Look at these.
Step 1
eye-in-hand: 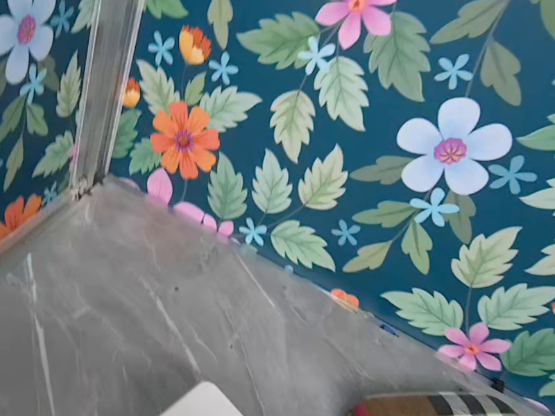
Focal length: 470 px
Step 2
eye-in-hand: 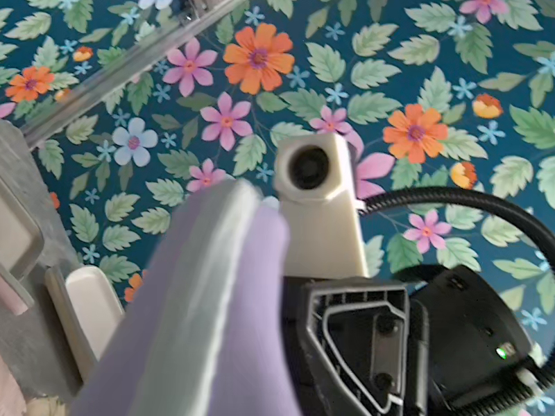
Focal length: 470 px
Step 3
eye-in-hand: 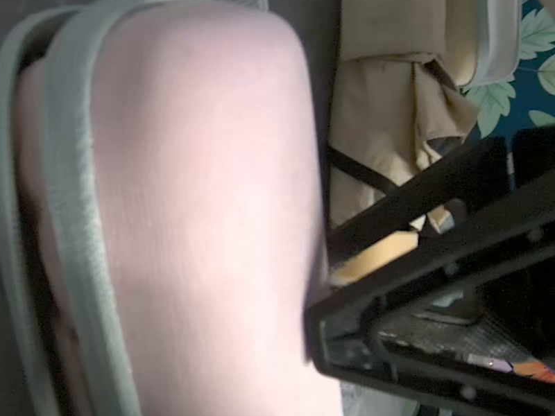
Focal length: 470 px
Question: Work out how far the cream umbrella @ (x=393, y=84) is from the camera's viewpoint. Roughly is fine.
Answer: Roughly 233 mm from the viewpoint.

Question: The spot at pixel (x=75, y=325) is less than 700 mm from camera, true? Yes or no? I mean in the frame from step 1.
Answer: yes

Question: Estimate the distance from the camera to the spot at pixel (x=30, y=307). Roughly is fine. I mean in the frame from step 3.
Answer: It's 77 mm away.

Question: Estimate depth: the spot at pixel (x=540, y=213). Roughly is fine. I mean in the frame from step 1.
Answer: Looks like 500 mm.

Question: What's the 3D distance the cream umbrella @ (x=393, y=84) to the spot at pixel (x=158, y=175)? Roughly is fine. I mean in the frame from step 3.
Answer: Close to 181 mm.

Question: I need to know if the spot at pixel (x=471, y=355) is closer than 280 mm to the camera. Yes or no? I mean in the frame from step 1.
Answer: no

